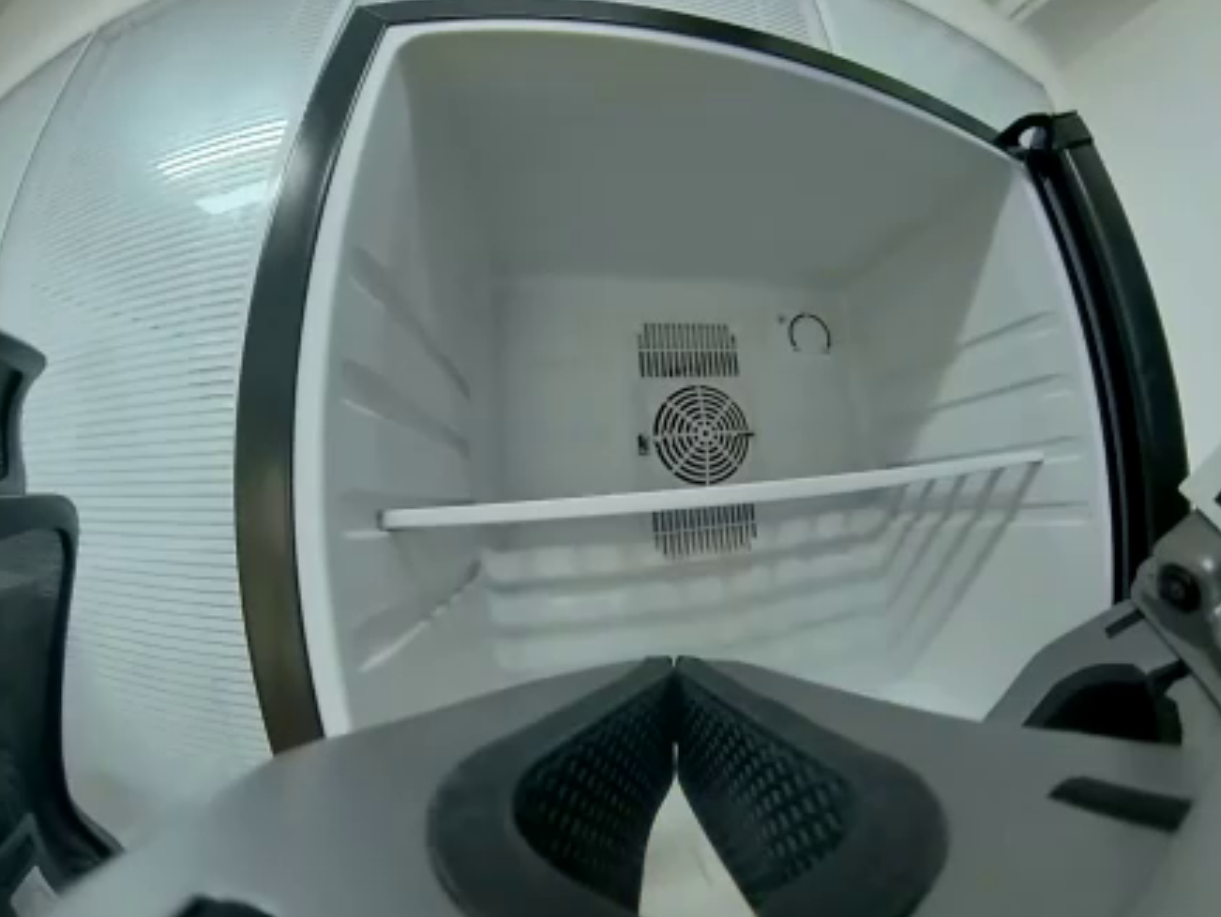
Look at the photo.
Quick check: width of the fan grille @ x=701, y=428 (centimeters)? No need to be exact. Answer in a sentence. For the fan grille @ x=701, y=428, the width is 8 cm.
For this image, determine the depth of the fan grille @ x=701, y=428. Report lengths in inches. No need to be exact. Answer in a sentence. The fan grille @ x=701, y=428 sits 13 in from the camera.
